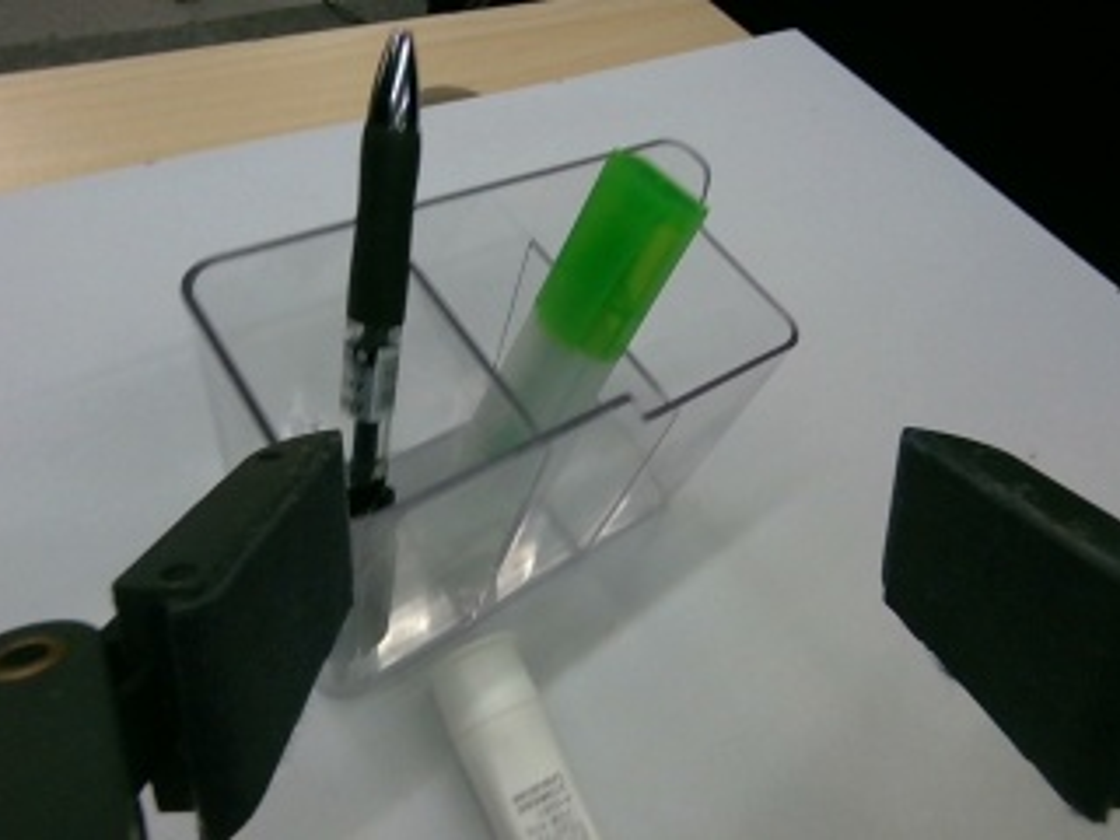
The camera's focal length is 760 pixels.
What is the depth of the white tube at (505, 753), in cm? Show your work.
Physical size ≈ 2.2 cm
Opposite edges: (468, 770), (555, 732)
Size in the image = √((555 - 468)² + (770 - 732)²) = 95 px
Distance = focal length × physical size / size in the image = 760 × 2.2 / 95 = 17.6 cm
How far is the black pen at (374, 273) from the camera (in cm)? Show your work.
Physical size ≈ 1.1 cm
Opposite edges: (352, 272), (408, 276)
Size in the image = √((408 - 352)² + (276 - 272)²) = 56 px
Distance = focal length × physical size / size in the image = 760 × 1.1 / 56 = 14.9 cm
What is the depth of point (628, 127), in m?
0.38
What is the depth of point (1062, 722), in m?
0.07
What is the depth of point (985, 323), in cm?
35.8
